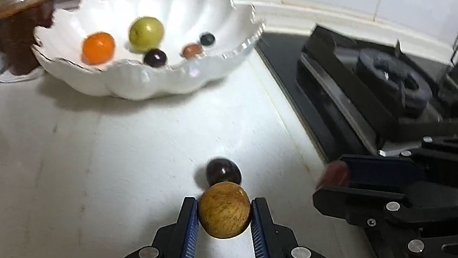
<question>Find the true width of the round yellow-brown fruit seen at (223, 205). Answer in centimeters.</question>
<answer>2.3</answer>
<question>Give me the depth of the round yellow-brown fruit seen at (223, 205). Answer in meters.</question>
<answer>0.109</answer>
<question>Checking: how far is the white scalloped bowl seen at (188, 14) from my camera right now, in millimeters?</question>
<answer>386</answer>
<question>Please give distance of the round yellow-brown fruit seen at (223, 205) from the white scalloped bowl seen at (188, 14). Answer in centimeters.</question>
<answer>36.4</answer>
